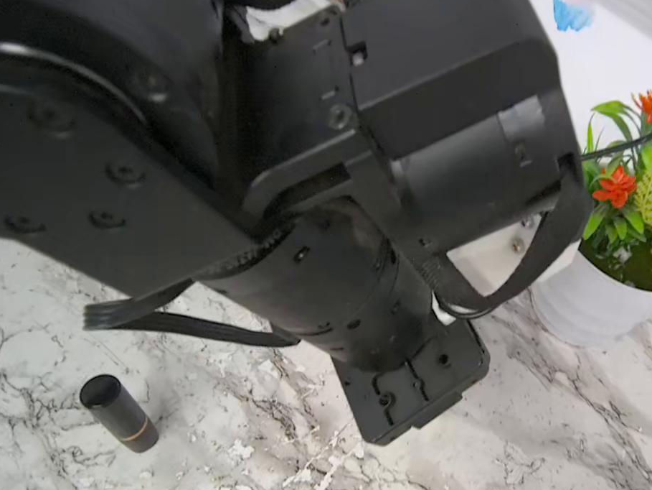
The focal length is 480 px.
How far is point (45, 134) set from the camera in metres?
0.089

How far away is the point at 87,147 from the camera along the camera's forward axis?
3.63 inches

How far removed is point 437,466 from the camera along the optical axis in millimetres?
343

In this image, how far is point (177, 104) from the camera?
0.313 feet

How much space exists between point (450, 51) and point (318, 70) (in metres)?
0.033

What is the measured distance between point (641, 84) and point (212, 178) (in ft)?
1.665

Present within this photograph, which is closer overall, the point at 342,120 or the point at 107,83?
the point at 107,83

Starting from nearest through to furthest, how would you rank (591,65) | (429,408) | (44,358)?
1. (429,408)
2. (44,358)
3. (591,65)

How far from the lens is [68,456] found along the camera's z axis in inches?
14.28

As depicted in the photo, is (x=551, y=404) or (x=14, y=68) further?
(x=551, y=404)

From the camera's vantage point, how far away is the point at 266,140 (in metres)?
0.122

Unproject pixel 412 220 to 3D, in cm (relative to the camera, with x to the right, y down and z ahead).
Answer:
(2.4, -0.6, 12.9)

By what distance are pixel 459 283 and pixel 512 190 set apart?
0.045 meters

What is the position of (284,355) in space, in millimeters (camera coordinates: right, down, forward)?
(-29, 83, 401)

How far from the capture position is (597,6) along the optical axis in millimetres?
454

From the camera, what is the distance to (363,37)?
124mm

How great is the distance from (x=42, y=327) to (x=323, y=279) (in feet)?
1.120

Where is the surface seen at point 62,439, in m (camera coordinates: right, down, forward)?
(-0.166, 0.122, 0.370)

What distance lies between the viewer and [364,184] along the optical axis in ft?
0.395

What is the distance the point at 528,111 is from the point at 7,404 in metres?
0.394

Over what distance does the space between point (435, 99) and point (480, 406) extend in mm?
316

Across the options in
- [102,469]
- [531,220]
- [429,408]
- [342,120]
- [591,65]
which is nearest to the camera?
[342,120]
